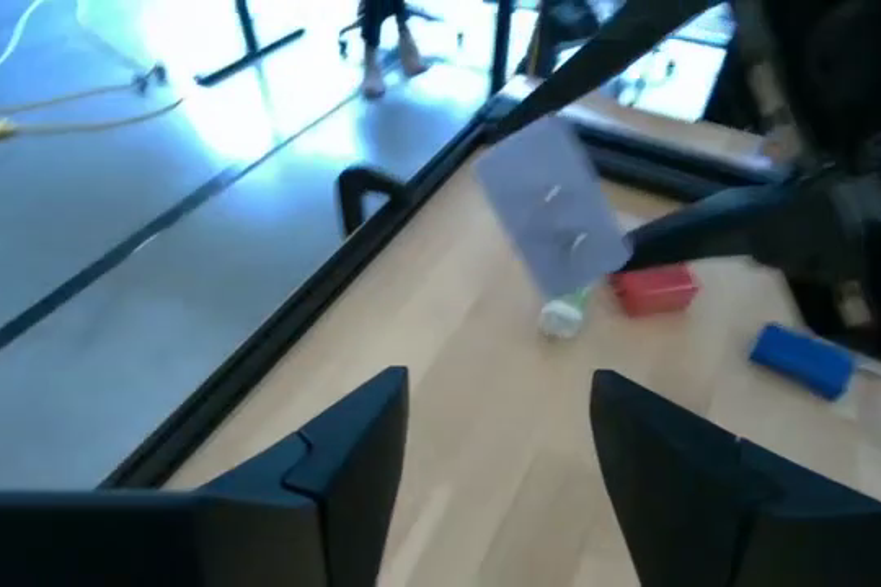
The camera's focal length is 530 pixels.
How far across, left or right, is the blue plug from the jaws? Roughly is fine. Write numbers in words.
Two hundred fifty millimetres to the right

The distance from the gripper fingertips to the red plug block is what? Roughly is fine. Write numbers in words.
Three hundred forty-one millimetres

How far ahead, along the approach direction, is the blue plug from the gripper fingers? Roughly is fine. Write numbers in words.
Two hundred forty-three millimetres

